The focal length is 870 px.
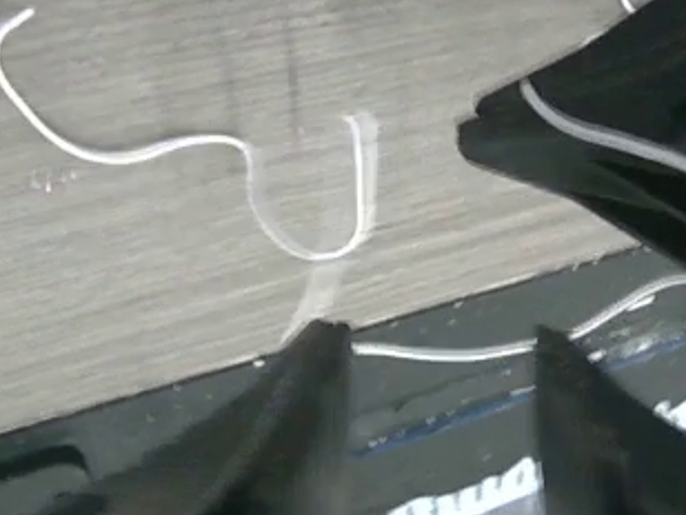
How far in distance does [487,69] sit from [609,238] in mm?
101

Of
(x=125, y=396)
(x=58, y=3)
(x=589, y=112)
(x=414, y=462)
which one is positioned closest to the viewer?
(x=589, y=112)

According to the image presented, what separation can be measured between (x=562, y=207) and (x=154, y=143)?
0.153m

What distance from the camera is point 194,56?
0.809 feet

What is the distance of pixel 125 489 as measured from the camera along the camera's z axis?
0.270ft

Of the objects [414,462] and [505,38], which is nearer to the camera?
[505,38]

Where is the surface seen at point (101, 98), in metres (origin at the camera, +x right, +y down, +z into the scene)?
(-0.064, -0.043, 0.244)

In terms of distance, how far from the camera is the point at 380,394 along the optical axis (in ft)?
1.117

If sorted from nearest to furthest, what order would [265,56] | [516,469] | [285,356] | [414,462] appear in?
[285,356], [265,56], [414,462], [516,469]

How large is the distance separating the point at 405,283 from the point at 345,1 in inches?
4.22

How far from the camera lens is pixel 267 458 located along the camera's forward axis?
9.0cm

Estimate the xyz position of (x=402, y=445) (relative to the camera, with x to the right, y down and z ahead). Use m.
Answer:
(0.025, 0.076, 0.357)

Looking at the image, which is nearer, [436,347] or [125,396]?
[125,396]

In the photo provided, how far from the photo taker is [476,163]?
0.202m

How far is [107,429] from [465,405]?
0.460ft

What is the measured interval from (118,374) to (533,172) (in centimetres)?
16.4

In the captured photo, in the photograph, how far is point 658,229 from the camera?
0.603ft

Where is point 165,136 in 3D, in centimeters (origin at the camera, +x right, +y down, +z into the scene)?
(-5.0, -3.5, 25.6)

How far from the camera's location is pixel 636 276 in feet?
1.173

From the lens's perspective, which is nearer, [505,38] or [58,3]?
[58,3]

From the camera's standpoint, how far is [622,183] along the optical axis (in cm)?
17.4

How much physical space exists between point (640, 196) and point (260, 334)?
16.3 centimetres

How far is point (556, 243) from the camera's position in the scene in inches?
13.04
